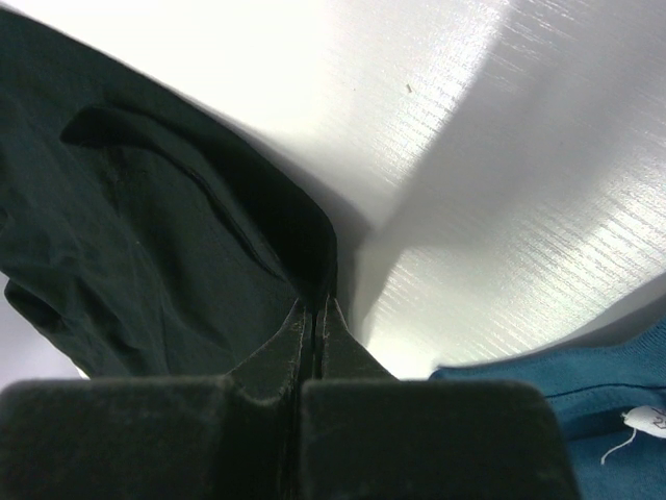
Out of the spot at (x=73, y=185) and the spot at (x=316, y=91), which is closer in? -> I'd say the spot at (x=316, y=91).
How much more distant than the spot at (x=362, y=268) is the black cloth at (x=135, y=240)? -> Around 8.0cm deeper.
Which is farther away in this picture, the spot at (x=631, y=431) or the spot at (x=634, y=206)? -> It's the spot at (x=631, y=431).
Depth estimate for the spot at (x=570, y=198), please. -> Around 10.6cm.
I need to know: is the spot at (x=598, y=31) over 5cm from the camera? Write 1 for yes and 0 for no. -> 1
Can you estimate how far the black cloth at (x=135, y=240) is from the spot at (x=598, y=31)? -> That's roughly 24.1cm.
